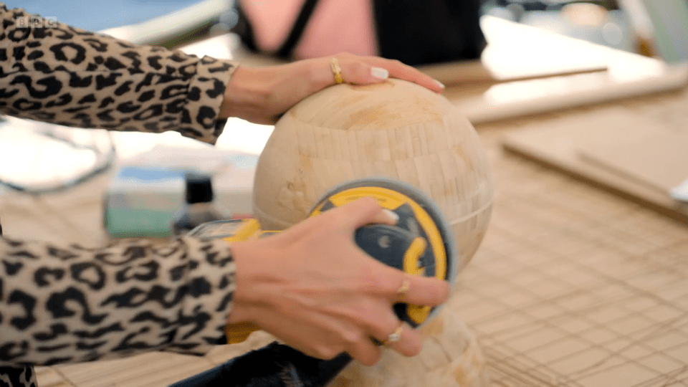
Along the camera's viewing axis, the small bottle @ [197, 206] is 105.0 centimetres out.
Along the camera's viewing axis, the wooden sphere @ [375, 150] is 81.8 centimetres out.
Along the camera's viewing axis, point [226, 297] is 67.1 centimetres out.
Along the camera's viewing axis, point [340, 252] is 68.6 centimetres out.
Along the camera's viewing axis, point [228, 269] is 67.2 centimetres out.
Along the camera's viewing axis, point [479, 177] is 85.8 centimetres out.
